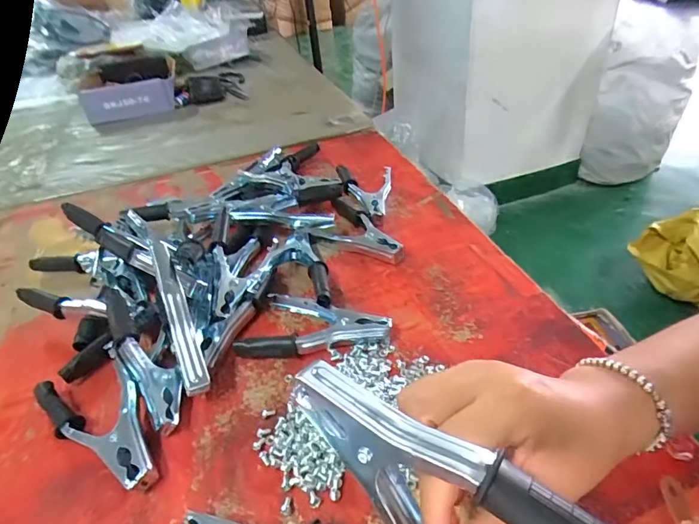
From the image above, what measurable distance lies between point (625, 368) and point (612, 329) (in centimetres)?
58.0

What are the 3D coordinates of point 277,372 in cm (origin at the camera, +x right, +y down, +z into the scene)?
(-6.7, 10.3, 41.6)

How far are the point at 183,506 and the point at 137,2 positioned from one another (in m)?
2.595

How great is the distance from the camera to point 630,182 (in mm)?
2177

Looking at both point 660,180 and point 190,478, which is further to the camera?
point 660,180

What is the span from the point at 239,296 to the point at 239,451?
0.538 ft

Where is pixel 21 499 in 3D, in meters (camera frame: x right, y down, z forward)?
(-0.254, 0.184, 0.346)

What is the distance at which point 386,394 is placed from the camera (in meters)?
0.375

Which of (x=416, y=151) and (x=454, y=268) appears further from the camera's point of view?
(x=416, y=151)

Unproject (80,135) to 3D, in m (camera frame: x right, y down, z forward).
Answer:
(-0.584, -0.275, 0.970)

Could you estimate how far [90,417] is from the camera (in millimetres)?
398

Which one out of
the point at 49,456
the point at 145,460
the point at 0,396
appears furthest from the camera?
the point at 0,396

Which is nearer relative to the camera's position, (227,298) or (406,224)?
(227,298)

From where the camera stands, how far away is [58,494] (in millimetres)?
347

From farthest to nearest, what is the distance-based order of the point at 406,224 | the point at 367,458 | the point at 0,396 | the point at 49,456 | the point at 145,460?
1. the point at 406,224
2. the point at 0,396
3. the point at 49,456
4. the point at 145,460
5. the point at 367,458

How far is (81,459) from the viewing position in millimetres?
367

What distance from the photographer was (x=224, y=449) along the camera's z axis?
0.363m

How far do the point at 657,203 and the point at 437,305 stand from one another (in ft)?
6.877

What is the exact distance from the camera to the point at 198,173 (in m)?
0.785

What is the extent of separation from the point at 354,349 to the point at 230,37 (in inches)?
47.64

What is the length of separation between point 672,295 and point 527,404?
1579 mm

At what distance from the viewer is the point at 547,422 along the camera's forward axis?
0.623 ft

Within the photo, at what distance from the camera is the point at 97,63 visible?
46.84 inches
